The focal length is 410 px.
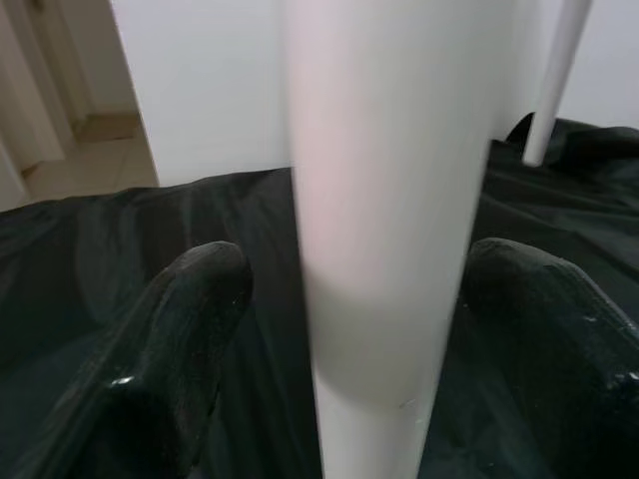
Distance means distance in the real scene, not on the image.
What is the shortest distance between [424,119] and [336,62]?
0.02 m

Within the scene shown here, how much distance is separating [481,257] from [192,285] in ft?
0.19

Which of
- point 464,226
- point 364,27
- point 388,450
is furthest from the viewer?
point 388,450

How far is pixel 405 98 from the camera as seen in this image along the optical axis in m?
0.06

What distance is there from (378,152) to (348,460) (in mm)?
91

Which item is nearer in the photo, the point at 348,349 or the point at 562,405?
the point at 562,405

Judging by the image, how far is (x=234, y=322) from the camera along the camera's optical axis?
0.09 meters

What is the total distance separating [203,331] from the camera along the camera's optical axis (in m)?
0.07

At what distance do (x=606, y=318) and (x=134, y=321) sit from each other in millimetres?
72

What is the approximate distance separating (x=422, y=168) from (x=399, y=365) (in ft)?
0.15

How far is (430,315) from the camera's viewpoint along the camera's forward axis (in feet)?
0.29

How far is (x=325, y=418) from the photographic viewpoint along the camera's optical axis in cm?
11.2

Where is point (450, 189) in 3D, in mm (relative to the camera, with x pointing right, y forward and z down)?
(23, 72, -9)

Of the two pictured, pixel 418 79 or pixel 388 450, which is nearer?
pixel 418 79

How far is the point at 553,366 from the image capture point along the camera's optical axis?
0.214 feet

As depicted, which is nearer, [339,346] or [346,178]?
[346,178]

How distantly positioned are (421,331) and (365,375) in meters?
0.02

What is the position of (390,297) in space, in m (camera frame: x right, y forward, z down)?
(0.014, 0.081, 0.011)

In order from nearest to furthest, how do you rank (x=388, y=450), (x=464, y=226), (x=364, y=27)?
(x=364, y=27) → (x=464, y=226) → (x=388, y=450)

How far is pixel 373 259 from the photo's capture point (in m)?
0.08

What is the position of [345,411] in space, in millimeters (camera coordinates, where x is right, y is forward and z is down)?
(6, 103, 43)

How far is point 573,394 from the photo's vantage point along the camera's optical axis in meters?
0.06

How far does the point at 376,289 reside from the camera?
0.08 metres
